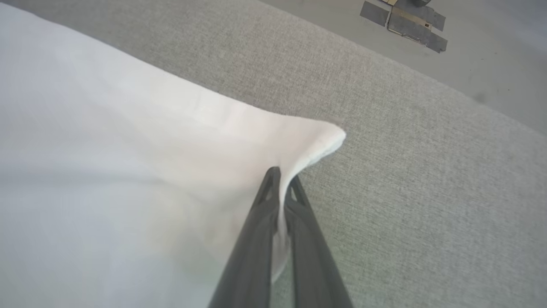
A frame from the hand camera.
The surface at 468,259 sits 11.6 centimeters from the camera.
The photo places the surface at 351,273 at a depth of 10.8 centimeters.
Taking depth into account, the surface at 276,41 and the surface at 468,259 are 17.1 centimeters apart.
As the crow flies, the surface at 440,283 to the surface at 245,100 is 14.7 centimeters.
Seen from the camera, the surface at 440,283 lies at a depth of 11.2 centimeters.
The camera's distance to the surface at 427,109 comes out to 13.2 centimeters.
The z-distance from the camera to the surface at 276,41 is 13.1 centimeters.
